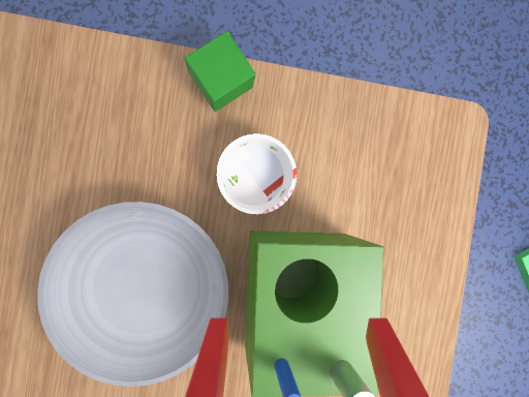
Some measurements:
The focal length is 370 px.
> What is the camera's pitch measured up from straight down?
approx. 6 degrees
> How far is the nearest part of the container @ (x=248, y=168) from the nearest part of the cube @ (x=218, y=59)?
approx. 2.6 cm
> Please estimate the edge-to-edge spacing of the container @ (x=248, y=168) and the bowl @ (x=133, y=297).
approx. 2.3 cm
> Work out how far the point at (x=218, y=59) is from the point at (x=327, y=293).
approx. 15.3 cm
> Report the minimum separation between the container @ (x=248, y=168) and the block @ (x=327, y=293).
approx. 1.3 cm
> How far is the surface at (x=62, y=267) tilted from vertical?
approx. 41 degrees
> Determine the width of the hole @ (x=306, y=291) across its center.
approx. 3.4 cm
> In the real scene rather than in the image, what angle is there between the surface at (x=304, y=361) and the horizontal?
approx. 0 degrees
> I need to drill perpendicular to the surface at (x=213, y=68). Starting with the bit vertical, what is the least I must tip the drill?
approx. 0 degrees
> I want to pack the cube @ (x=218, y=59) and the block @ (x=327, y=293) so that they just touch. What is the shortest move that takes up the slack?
approx. 8.4 cm
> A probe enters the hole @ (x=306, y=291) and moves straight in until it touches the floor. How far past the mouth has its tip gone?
approx. 4.7 cm
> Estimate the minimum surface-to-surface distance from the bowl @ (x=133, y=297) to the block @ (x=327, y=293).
approx. 1.3 cm
